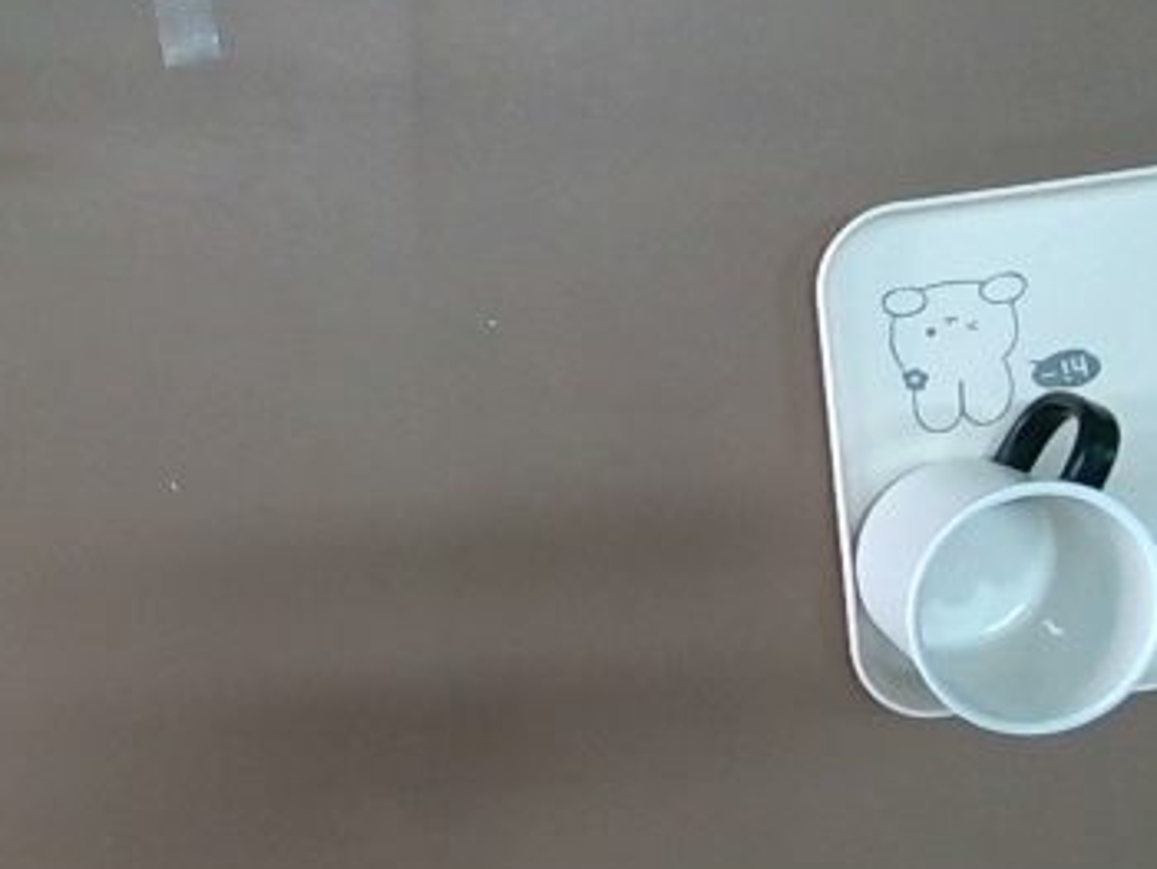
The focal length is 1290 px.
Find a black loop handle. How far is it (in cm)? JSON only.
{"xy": [1046, 414], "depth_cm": 51.1}
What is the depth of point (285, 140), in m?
0.53
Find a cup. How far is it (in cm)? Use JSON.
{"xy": [1016, 586], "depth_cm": 54.6}
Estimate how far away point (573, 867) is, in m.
0.57
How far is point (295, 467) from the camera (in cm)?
55.0
